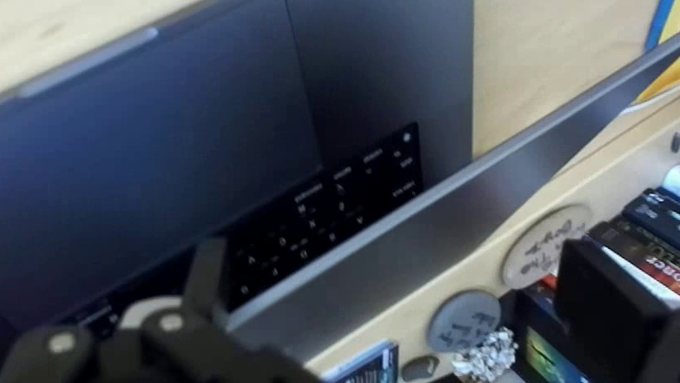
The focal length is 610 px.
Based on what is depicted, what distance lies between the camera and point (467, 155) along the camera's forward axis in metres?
0.38

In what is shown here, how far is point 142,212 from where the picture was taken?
0.861 ft

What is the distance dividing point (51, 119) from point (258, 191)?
107mm

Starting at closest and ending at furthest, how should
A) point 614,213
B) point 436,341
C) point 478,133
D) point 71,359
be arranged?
point 71,359 → point 478,133 → point 436,341 → point 614,213

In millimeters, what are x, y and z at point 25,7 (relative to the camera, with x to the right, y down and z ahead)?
(-110, -65, 202)

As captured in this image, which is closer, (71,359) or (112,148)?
(71,359)

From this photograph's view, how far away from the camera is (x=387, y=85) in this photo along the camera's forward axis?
1.016ft

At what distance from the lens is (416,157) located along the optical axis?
1.163 ft

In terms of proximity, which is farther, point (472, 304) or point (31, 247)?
point (472, 304)

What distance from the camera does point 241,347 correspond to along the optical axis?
101mm

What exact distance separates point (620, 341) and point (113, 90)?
18.6cm

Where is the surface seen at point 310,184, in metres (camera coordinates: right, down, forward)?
(-0.016, -0.003, 0.316)

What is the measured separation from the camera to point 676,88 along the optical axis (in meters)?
0.50

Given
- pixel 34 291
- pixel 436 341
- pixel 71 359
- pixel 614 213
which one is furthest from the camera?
pixel 614 213

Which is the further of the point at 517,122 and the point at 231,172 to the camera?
the point at 517,122

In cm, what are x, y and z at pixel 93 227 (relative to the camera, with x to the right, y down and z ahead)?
(-10.6, 1.6, 25.2)

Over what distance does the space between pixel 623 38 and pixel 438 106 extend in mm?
178

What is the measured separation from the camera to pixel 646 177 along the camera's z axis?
0.54m

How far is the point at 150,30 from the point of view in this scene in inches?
8.88

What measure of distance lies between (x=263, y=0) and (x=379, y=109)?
0.09m

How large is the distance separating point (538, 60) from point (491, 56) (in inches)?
1.79

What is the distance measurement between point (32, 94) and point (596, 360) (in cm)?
19.6

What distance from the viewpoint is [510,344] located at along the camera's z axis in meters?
0.54
